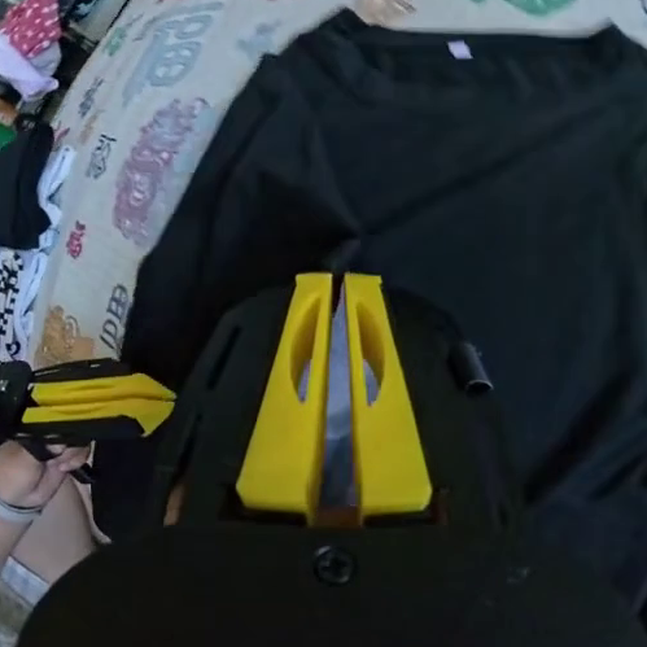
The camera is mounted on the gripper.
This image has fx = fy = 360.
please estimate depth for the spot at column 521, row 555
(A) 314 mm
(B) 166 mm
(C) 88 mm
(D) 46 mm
D
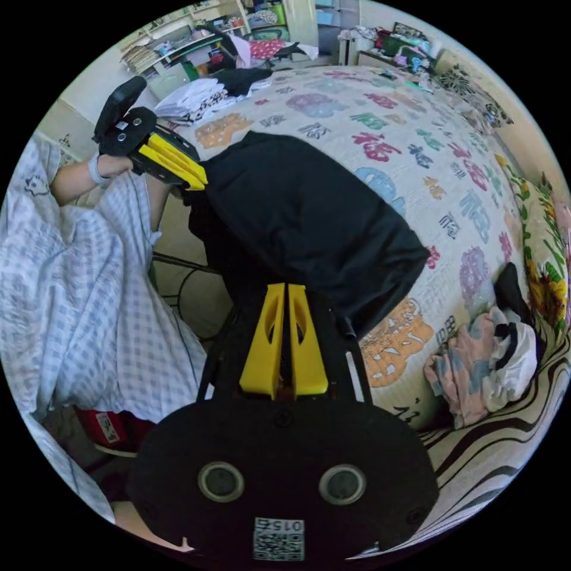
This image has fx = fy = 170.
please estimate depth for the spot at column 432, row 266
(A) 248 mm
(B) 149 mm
A
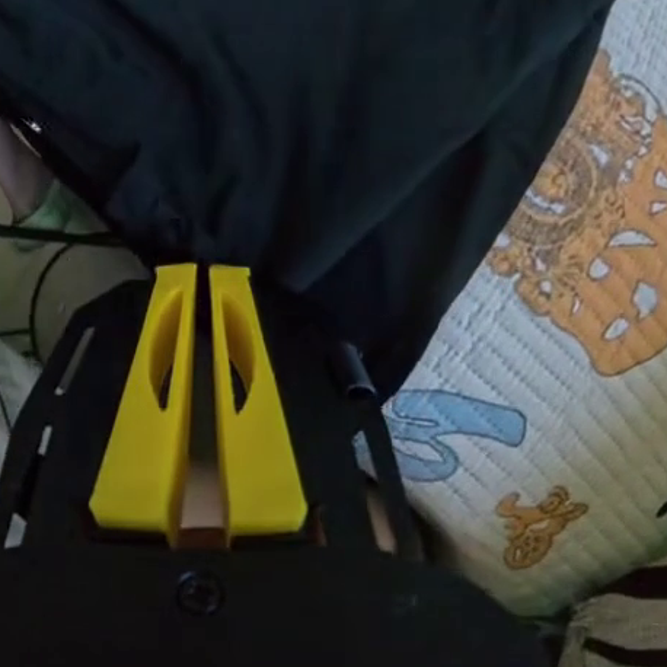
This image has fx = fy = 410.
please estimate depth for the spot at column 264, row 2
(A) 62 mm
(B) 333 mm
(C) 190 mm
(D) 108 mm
C
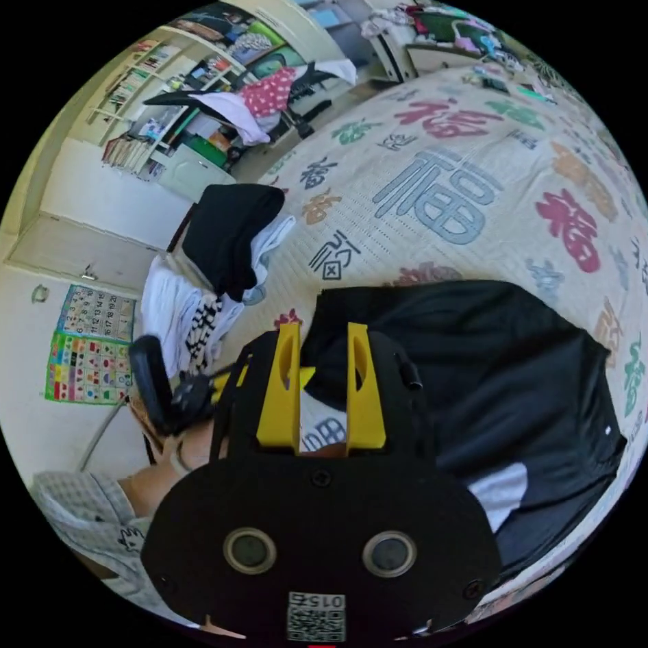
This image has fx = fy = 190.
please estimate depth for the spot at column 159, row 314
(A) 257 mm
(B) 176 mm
A
